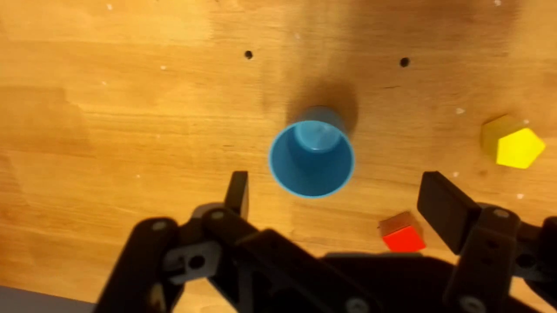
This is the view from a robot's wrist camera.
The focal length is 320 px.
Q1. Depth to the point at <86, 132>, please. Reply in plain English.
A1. The depth of the point at <86, 132> is 43.7 centimeters.

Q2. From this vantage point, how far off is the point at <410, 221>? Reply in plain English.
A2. Measured from the camera, the point at <410, 221> is 36.8 centimeters away.

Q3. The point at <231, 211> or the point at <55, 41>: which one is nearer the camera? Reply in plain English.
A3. Of the two, the point at <231, 211> and the point at <55, 41>, the one nearest the camera is the point at <231, 211>.

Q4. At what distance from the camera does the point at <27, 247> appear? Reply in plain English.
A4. The point at <27, 247> sits 56.7 centimeters from the camera.

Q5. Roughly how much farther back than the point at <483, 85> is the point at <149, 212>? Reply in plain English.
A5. The depth gap between the point at <483, 85> and the farther point at <149, 212> is 16.0 centimeters.

